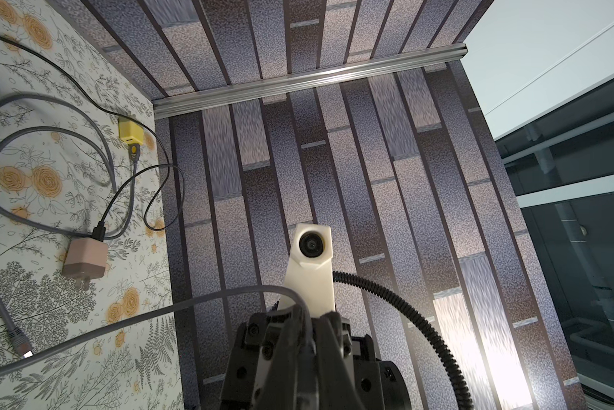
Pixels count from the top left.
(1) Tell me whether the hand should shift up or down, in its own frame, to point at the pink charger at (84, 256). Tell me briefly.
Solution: Shift down.
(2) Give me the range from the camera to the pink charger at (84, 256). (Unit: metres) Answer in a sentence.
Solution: The estimated depth of the pink charger at (84, 256) from the camera is 0.317 meters.
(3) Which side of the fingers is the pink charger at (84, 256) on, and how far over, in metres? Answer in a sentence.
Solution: Relative to the jaws, the side-to-side position of the pink charger at (84, 256) is 0.284 meters to the left.
